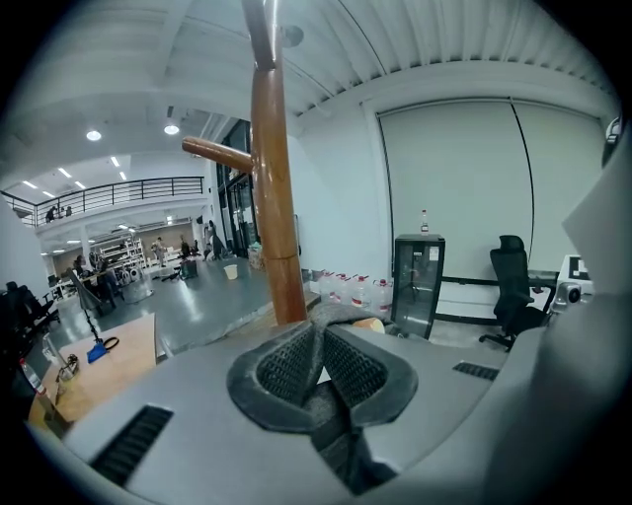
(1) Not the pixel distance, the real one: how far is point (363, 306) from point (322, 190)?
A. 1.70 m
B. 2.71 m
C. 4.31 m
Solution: A
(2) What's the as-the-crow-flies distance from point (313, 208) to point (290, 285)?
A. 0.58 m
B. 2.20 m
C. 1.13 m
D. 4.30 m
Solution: B
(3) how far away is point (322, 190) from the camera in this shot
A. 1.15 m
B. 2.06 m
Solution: B
